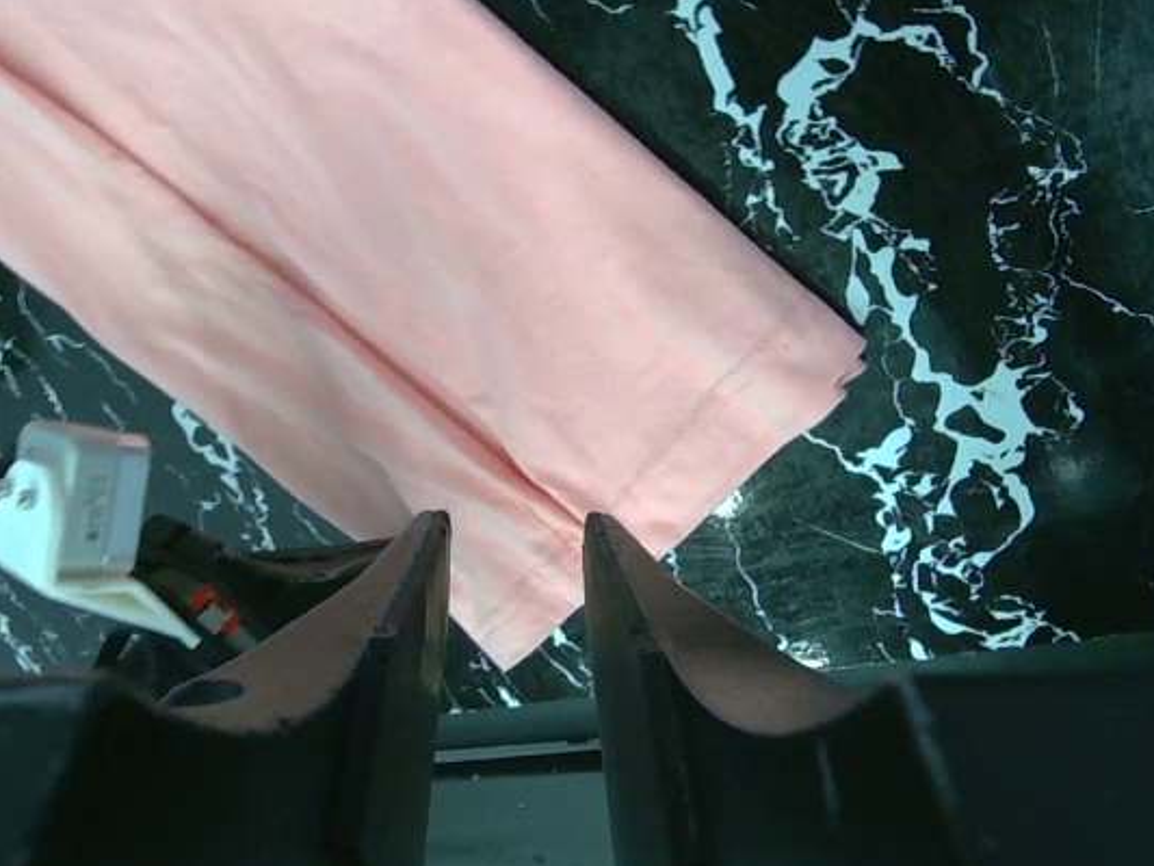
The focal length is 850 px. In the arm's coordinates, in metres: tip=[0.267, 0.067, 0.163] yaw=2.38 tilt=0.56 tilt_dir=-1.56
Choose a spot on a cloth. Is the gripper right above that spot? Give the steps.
Cloth: pixel (219, 115)
Spot straight below the gripper: (704, 278)
Error right in the picture ≈ -0.186 m
Error up in the picture ≈ 0.041 m
Picture right, in the arm's axes = (cos(yaw), sin(yaw)) = (cos(2.38), sin(2.38)) = (-0.724, 0.690)
Picture up, in the arm's axes = (-sin(yaw), cos(yaw)) = (-0.690, -0.724)
Move = error right × picture right + error up × picture up = -0.186 × (-0.724, 0.690) + 0.041 × (-0.690, -0.724) = (0.106, -0.158) m
New position = tip + move = (0.267, 0.067) + (0.106, -0.158) = (0.373, -0.091) m
Distance to move = √(0.106² + (-0.158)²) = 0.190 m
Lined up (within 0.02 m)? 0.190 ≥ 0.02, so no
